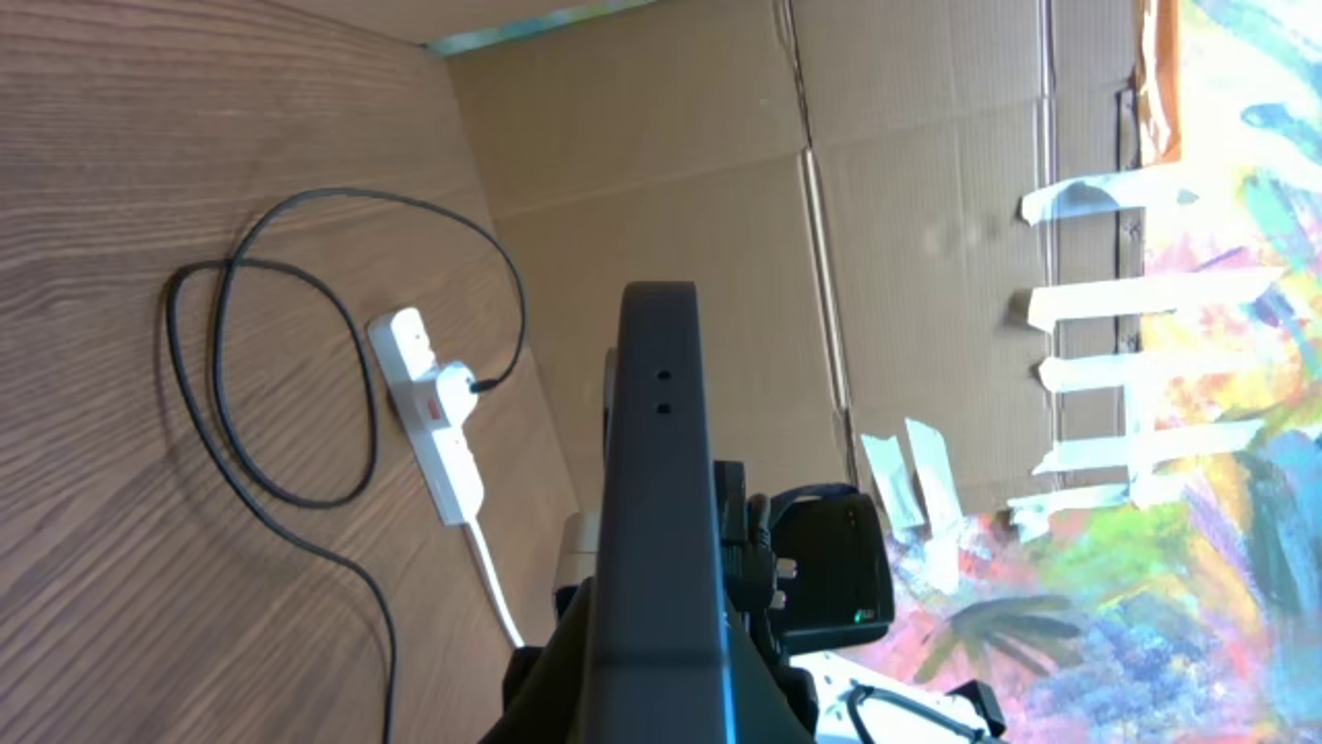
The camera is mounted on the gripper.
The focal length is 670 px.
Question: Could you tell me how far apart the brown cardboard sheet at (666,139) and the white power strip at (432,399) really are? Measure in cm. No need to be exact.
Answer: approximately 50 centimeters

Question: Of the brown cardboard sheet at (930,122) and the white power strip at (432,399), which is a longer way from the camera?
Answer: the brown cardboard sheet

